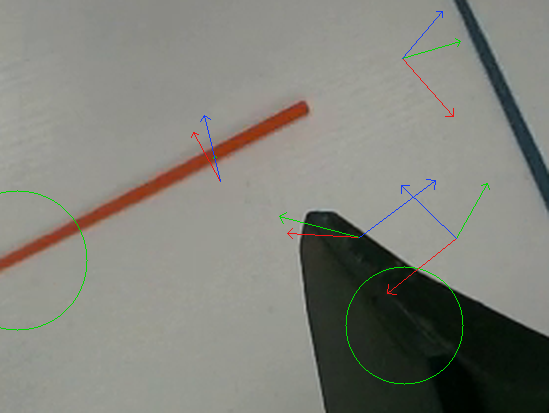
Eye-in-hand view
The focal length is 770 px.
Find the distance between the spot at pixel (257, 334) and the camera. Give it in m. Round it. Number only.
0.37
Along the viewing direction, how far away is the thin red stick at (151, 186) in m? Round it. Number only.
0.36
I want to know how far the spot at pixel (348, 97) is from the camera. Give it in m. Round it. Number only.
0.39
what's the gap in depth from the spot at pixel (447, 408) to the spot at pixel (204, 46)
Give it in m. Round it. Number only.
0.30
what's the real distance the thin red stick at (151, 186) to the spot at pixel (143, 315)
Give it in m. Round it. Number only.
0.06
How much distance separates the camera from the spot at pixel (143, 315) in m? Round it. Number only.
0.36
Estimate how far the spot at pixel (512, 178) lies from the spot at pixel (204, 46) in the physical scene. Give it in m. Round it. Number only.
0.17
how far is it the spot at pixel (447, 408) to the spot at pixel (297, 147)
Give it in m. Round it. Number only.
0.31
